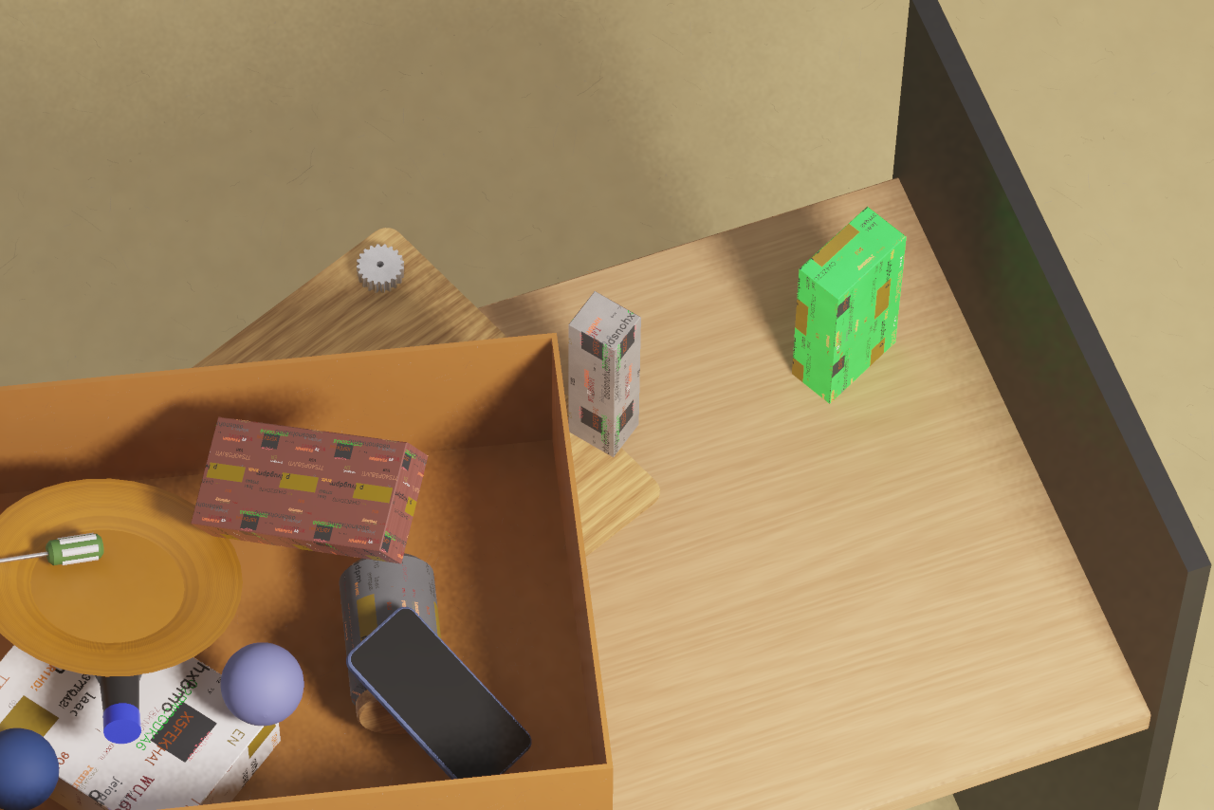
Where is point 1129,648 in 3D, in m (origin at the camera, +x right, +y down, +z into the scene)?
(0.430, 0.200, 4.340)

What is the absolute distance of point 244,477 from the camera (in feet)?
13.938

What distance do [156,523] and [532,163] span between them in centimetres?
127.5

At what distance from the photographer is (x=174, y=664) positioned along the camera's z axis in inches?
164.80

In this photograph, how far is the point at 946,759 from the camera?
4.315 m

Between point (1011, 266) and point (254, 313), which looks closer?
point (1011, 266)

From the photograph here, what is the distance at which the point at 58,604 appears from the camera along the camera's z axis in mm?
4231

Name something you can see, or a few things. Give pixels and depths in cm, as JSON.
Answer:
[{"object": "gear", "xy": [380, 268], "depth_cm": 453.0}, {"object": "phone", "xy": [437, 698], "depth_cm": 425.0}]

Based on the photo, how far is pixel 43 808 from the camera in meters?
4.281

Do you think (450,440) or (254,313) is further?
(254,313)

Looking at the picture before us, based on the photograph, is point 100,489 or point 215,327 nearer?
point 100,489

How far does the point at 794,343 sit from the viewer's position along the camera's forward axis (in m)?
4.455

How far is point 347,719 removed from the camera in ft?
14.186

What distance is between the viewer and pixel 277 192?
547.1cm

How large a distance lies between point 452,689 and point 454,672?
0.014m

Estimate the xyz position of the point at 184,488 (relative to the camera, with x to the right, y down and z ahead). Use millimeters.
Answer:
(-355, 71, 4433)

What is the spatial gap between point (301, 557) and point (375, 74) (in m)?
1.241

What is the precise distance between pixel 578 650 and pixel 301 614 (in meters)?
0.232
